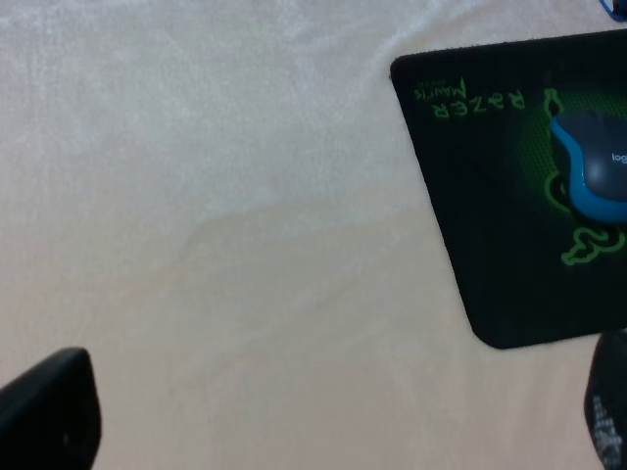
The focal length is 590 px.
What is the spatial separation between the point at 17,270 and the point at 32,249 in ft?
0.054

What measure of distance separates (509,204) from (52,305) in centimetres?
30.3

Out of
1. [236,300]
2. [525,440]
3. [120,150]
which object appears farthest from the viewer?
[120,150]

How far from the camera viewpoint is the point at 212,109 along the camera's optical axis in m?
0.446

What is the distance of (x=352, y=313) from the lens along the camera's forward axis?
0.368m

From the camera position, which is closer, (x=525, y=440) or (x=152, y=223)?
(x=525, y=440)

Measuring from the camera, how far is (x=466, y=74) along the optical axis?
469mm

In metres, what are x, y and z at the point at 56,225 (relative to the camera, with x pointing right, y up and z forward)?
(-0.172, 0.008, 0.392)

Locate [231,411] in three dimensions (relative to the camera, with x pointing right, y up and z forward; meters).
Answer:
(-0.049, -0.098, 0.336)

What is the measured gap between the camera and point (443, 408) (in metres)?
0.341

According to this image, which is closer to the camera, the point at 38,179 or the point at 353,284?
the point at 353,284

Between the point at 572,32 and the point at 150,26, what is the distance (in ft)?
1.142

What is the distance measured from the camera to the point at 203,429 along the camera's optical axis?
13.03 inches

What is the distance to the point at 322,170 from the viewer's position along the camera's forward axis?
42.1 cm

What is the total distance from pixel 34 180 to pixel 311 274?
0.660 feet

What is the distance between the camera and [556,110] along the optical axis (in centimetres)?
45.3

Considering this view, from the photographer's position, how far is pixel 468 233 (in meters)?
0.397
